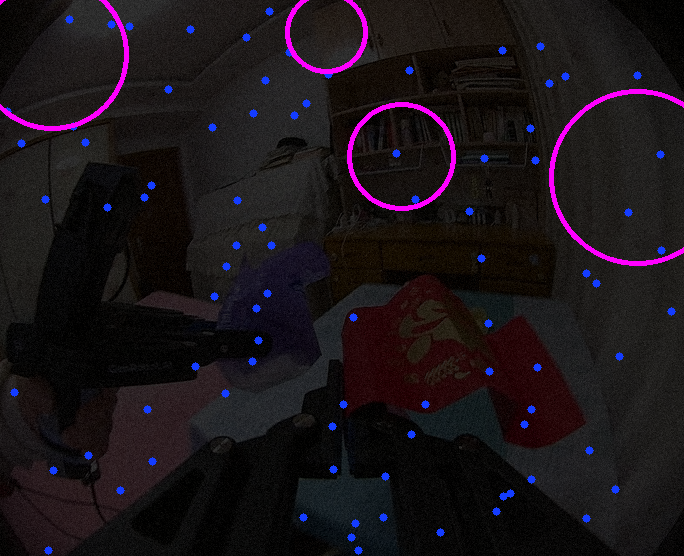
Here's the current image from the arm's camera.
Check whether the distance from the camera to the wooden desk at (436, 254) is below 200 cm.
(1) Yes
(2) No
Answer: 1
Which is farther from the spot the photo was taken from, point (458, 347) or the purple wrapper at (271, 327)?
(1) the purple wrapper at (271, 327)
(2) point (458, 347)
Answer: 1
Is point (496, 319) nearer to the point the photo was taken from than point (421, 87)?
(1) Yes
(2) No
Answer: 1
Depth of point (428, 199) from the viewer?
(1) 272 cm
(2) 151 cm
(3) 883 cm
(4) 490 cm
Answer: 2
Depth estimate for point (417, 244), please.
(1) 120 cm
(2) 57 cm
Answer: 1
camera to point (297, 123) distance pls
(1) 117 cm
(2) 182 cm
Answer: 2
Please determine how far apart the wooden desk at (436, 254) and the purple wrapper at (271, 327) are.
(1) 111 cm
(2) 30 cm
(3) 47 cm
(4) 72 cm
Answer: 1
